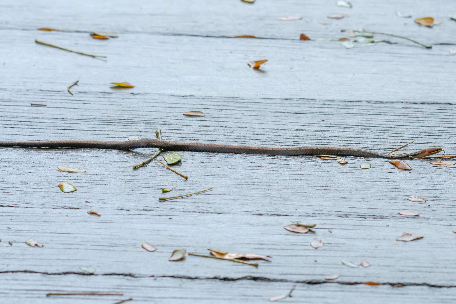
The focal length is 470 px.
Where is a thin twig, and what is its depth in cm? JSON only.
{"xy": [81, 294], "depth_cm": 30.0}
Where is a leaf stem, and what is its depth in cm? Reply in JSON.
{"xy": [225, 259], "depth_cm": 32.2}
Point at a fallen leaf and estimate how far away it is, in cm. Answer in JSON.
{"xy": [236, 255], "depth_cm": 32.4}
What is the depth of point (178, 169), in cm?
39.4
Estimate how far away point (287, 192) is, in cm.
37.6
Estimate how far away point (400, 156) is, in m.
0.408
